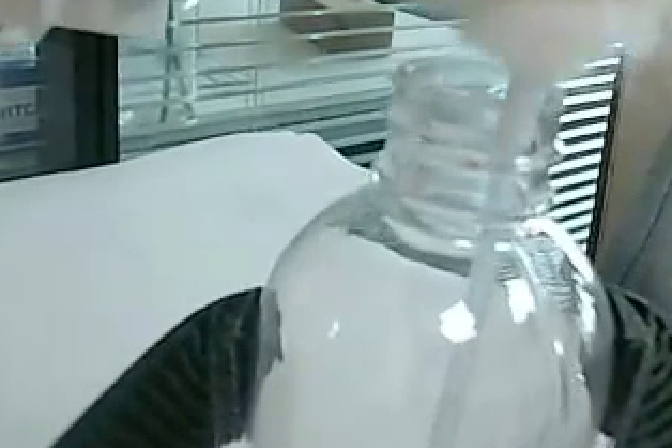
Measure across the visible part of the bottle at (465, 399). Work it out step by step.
Real size ≈ 4.3 cm
Opposite edges: (262, 351), (595, 430)
Apparent size = √((595 - 262)² + (430 - 351)²) = 342 px
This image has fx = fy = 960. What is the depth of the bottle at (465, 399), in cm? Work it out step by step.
Distance from the camera = focal length · real size / apparent size = 960 · 4.3 / 342 = 12.1 cm
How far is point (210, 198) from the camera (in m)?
0.770
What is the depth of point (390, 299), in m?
0.112
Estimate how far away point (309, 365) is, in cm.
11.5
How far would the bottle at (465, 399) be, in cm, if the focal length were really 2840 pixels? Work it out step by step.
Distance from the camera = focal length · real size / apparent size = 2840 · 4.3 / 342 = 35.7 cm
